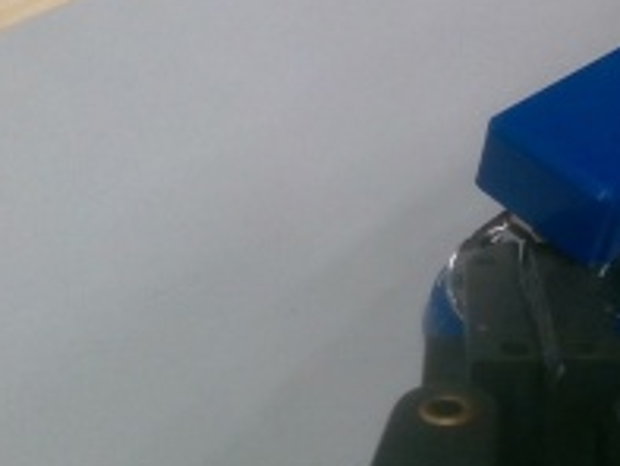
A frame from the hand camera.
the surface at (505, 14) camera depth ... 21.2 centimeters
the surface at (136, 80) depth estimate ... 21.8 centimeters
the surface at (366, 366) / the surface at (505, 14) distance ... 13.1 centimeters
